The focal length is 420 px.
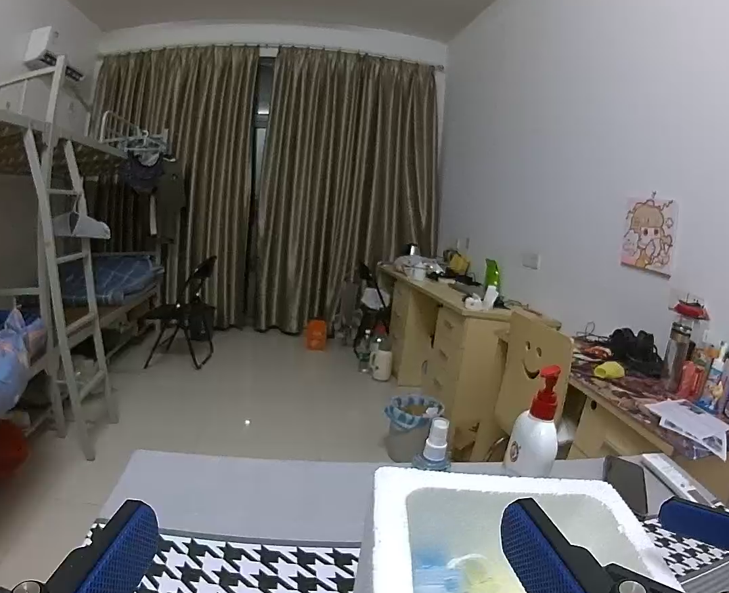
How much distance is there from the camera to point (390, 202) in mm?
3826

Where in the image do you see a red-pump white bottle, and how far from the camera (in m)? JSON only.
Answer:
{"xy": [535, 431], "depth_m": 0.371}

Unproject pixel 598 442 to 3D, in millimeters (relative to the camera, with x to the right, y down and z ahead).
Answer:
(637, 355, 944)

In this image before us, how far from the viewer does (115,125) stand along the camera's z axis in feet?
10.25

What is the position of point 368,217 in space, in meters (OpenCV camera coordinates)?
(0.044, -0.727, 3.814)

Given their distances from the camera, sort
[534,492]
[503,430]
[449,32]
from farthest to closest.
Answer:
[449,32]
[503,430]
[534,492]

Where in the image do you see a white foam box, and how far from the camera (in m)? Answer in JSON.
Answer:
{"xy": [386, 587], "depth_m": 0.143}

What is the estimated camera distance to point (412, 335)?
2636 millimetres

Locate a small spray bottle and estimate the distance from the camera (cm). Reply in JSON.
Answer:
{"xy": [435, 444], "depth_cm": 39.0}

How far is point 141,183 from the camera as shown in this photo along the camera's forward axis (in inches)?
97.84

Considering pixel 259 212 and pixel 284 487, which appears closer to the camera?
pixel 284 487

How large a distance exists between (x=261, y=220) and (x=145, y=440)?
234.7 cm

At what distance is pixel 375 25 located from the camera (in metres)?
3.47

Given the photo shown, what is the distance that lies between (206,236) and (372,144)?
1.72 m

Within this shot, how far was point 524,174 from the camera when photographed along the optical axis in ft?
7.94

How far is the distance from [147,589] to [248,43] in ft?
13.70

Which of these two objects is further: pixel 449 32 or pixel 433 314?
pixel 449 32

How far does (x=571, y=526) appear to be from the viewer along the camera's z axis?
0.22 meters

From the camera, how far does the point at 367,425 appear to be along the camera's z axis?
218.3cm

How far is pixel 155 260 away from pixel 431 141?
8.973 feet
